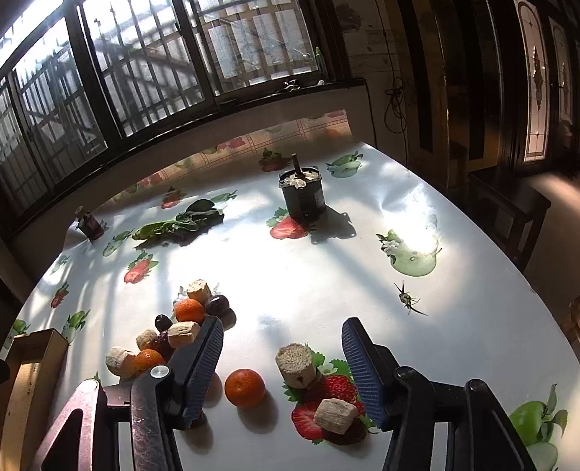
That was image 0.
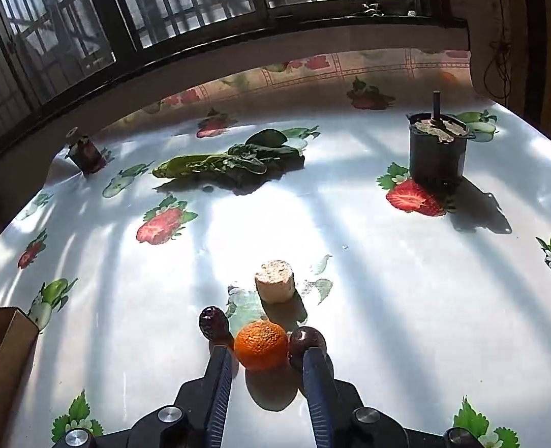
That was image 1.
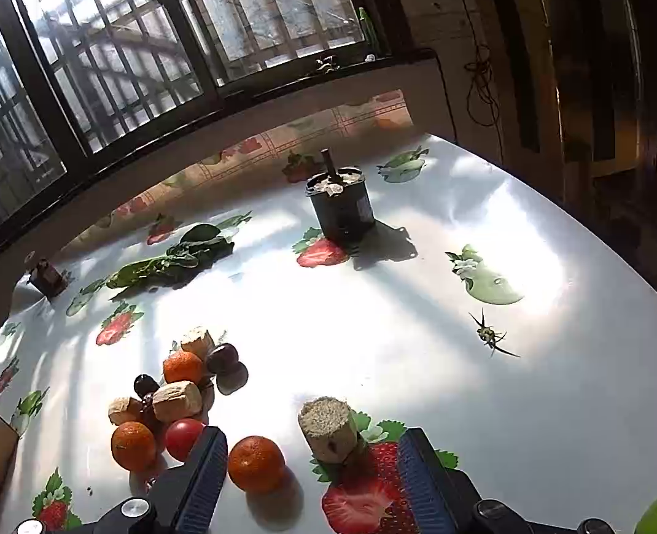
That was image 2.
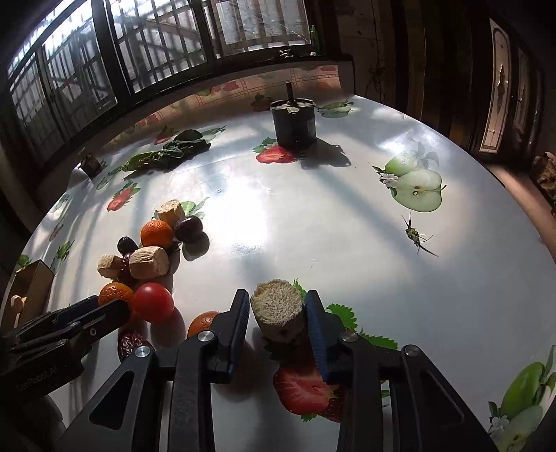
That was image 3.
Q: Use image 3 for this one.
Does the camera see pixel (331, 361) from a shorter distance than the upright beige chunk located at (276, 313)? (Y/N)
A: Y
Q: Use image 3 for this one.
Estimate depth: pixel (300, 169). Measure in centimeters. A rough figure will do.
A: 23 cm
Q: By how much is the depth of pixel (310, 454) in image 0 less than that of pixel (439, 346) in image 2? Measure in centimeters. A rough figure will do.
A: 10 cm
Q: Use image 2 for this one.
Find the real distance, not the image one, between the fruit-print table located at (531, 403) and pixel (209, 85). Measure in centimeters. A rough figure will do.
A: 139 cm
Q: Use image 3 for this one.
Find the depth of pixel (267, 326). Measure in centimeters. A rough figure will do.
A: 10 cm
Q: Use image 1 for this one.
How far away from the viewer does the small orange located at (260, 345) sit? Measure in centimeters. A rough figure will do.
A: 17 cm
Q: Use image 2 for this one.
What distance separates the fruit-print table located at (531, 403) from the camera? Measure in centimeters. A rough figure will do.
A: 18 cm
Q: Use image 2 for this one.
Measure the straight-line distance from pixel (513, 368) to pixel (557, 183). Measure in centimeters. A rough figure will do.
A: 120 cm
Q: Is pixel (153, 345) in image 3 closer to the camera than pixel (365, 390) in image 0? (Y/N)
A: N
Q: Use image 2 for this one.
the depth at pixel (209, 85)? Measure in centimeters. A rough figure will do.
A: 122 cm
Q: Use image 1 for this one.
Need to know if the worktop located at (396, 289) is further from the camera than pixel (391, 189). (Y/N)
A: N
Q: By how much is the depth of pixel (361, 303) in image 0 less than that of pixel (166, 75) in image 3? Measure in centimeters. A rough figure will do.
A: 65 cm
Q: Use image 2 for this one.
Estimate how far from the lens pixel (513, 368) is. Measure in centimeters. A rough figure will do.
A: 20 cm
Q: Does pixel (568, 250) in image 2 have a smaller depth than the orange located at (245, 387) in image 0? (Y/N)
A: N
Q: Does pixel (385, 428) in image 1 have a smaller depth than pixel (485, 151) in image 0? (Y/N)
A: Y
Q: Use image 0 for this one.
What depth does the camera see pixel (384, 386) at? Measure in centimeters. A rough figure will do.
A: 7 cm
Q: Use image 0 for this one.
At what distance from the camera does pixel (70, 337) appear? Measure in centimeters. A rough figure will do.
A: 28 cm
